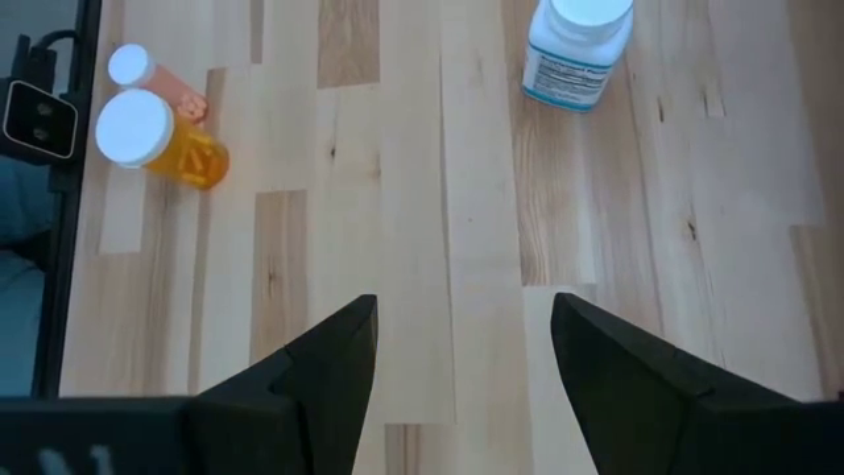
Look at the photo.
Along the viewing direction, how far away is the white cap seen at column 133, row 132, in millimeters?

around 242 millimetres

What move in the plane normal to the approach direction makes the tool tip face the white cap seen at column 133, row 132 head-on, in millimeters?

left 180 millimetres, then up 29 millimetres

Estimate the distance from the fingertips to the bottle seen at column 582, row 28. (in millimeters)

around 162 millimetres

